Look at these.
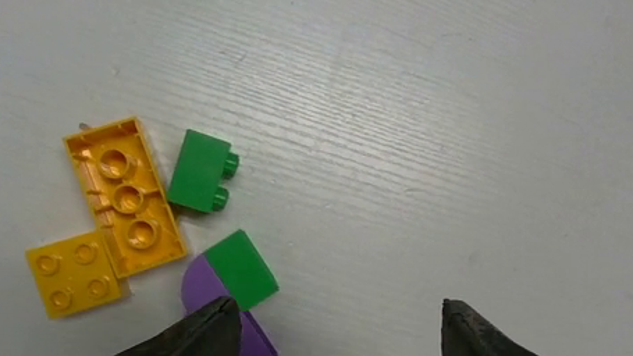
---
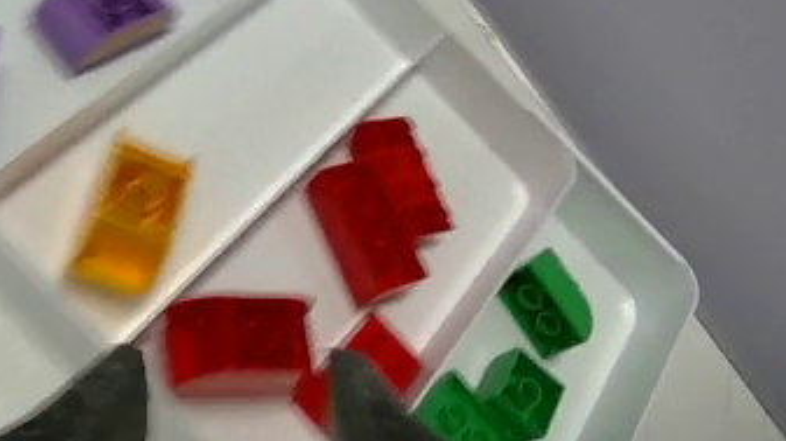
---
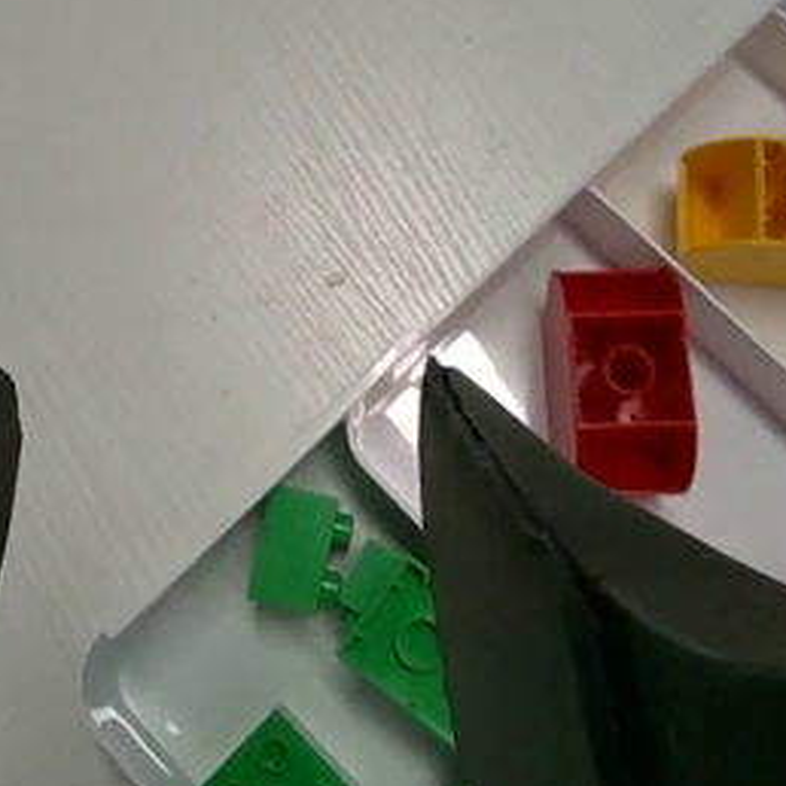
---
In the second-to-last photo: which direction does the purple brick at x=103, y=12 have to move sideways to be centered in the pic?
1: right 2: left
1
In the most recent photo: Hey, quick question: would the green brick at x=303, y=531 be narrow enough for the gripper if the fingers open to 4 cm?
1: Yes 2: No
1
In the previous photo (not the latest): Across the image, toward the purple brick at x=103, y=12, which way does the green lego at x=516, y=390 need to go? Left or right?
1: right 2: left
2
